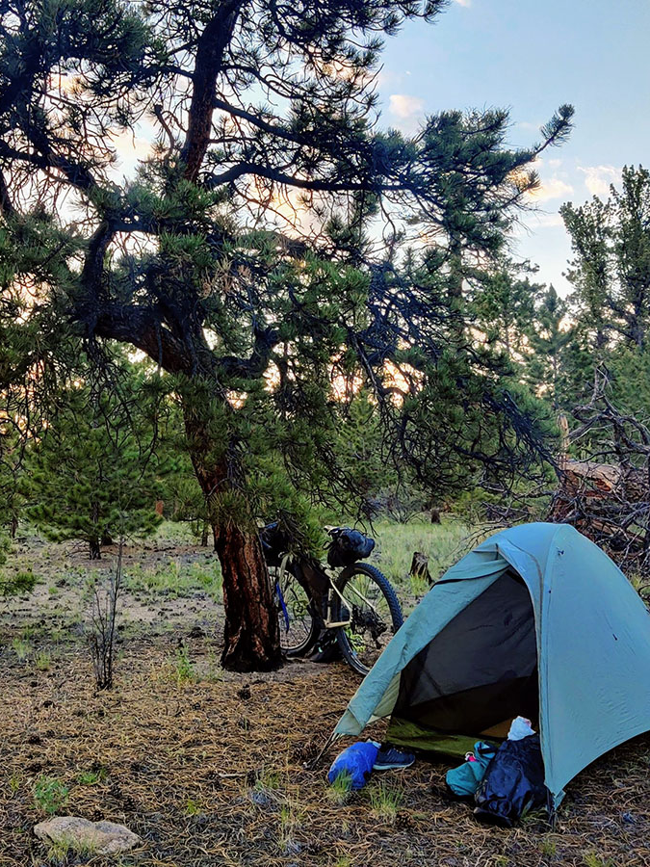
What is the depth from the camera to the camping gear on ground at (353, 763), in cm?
379.9
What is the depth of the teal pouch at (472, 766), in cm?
364.3
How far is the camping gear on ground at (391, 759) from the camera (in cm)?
402.7
